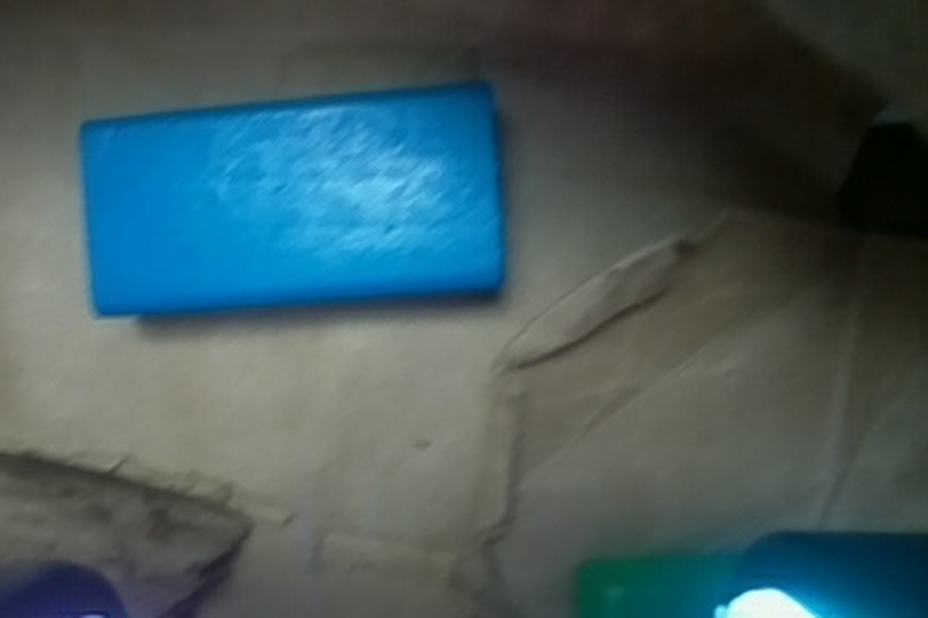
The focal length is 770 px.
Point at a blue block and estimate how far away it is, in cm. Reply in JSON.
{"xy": [292, 197], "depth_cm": 11.0}
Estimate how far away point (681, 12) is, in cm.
10.8
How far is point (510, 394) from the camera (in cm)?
12.3
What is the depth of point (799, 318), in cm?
11.7
